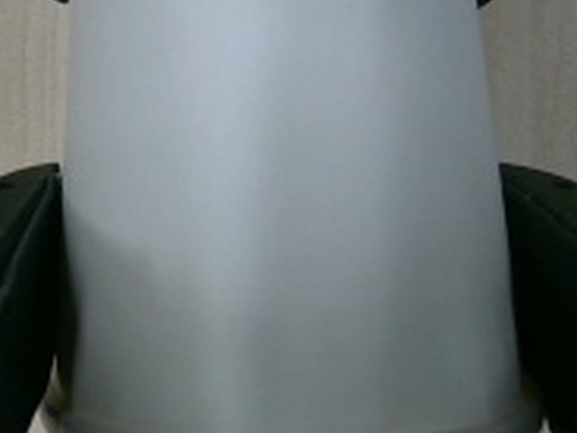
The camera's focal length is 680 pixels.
The distance from the camera to the spot at [409, 7] is 7.5 centimetres.
The spot at [111, 80] appears at a camera distance of 7.6 centimetres.
The distance between the lens and the spot at [89, 265] is 7.8 centimetres.
From the lens, the spot at [515, 149] is about 17.4 centimetres away.
From where the picture was taken, the spot at [384, 95] is about 7.3 centimetres away.
The spot at [32, 174] lies at roughly 8.9 centimetres from the camera.
